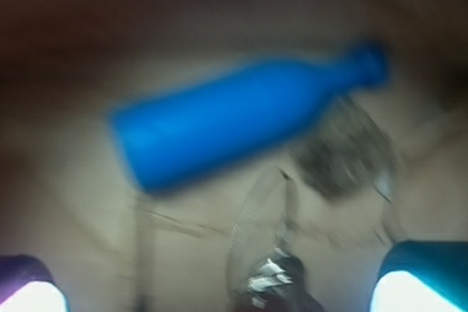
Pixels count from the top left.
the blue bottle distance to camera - 6 in.
